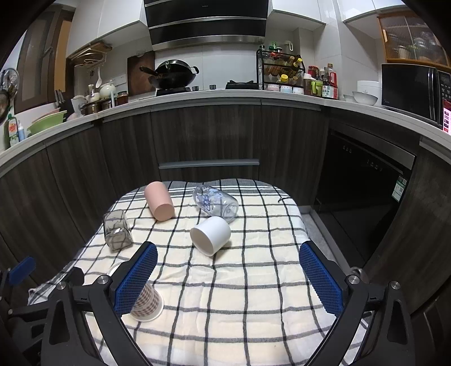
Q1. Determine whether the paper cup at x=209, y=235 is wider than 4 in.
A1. Nope

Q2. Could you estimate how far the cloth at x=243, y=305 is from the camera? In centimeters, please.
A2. I'd say 24.3 cm.

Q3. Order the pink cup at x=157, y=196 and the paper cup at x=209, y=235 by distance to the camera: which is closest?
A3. The paper cup sits closer.

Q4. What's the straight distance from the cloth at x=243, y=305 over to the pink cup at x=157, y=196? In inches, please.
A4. ~13.4 in

